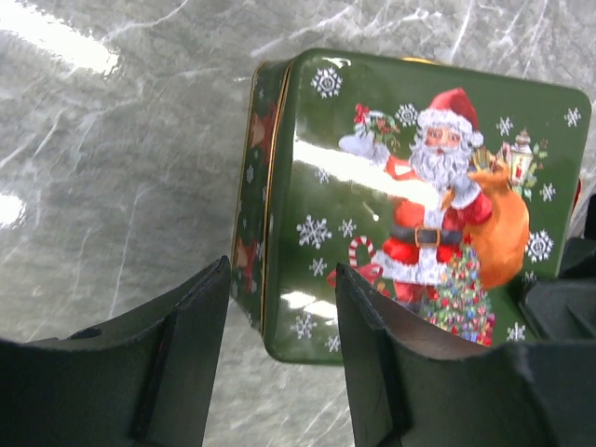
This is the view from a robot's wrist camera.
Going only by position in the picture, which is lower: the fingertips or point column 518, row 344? point column 518, row 344
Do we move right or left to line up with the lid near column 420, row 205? right
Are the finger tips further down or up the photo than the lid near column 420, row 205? down
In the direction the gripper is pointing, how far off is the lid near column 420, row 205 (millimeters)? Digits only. 50
